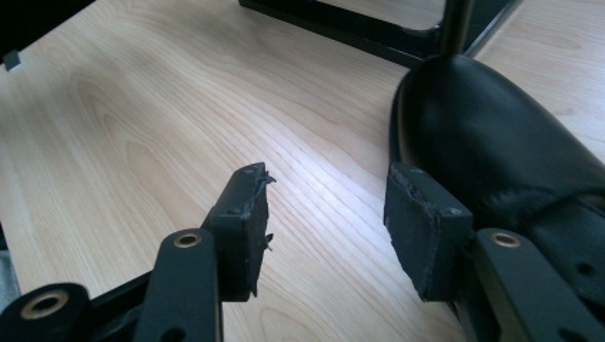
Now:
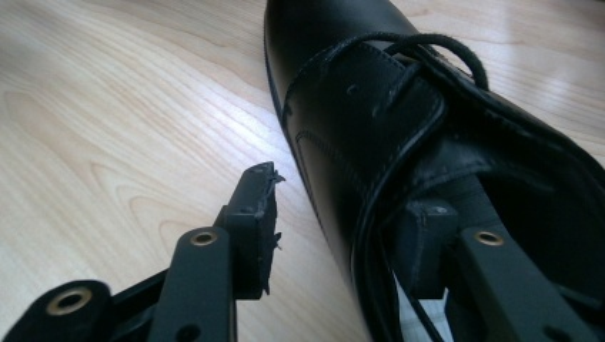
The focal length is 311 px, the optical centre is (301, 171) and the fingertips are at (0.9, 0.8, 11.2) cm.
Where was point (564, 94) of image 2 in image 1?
out of view
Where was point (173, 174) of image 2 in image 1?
[279, 256]
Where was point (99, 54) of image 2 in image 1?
[213, 116]
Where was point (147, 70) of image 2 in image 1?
[258, 138]
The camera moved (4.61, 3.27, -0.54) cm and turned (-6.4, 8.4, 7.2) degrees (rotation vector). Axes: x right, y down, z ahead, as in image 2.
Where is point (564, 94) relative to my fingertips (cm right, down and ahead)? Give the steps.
Match in image 1: out of view, so can't triangulate
Depth ~ 18.0 cm
Right of the camera ~ 15.4 cm
Down from the camera ~ -4.5 cm
From the fingertips = (right, down, depth) - fingertips = (15.4, -4.5, 18.0) - (0.9, 0.8, 11.2) = (14.5, -5.3, 6.8) cm
Is that point where the fingertips would close? no
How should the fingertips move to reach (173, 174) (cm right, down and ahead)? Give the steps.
Match in image 1: (279, 256)
Lens distortion: small
Without the rotation = (279, 256) rotated by (6.4, -8.4, -7.2) degrees = (242, 226)
Shift in x = 242 - 173 = 69 px
Pixels from centre = 242 - 301 = -59 px
Depth = (focal length * move right - pixels from centre * move ahead) / shift = (311 * 4.61 - (-59) * (-0.54)) / 69 = (1433.71 - 31.86) / 69 = 1401.85 / 69 = 20.3 cm
Right of the camera = (x - centre x) * depth / focal length = (173 - 301) * 20.3 / 311 = -8.4 cm
Down from the camera = (y - centre y) * depth / focal length = (174 - 171) * 20.3 / 311 = 0.2 cm
From the fingertips = (right, down, depth) - fingertips = (-8.4, 0.2, 20.3) - (0.9, 0.8, 11.2) = (-9.3, -0.6, 9.1) cm
Is that point where the fingertips would close? no
